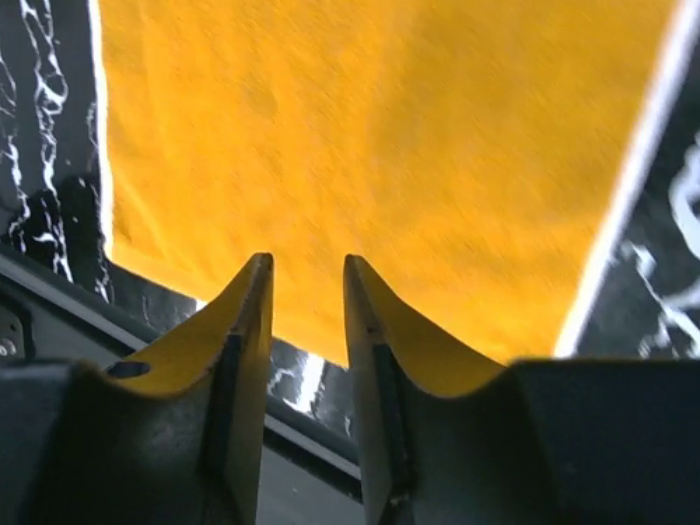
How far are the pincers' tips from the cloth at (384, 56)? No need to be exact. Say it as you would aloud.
Ten centimetres
